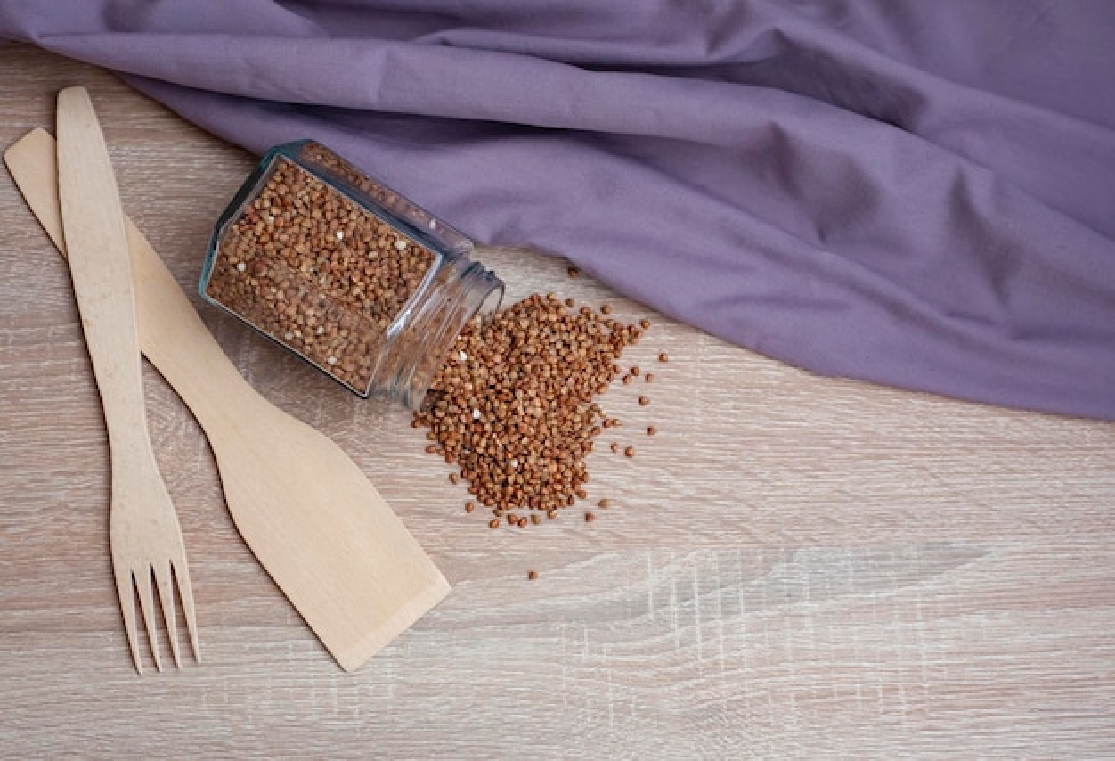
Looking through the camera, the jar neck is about 84.4 centimetres away.
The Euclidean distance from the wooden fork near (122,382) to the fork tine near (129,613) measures 10.5 centimetres.
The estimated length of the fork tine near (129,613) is 4.7 centimetres.
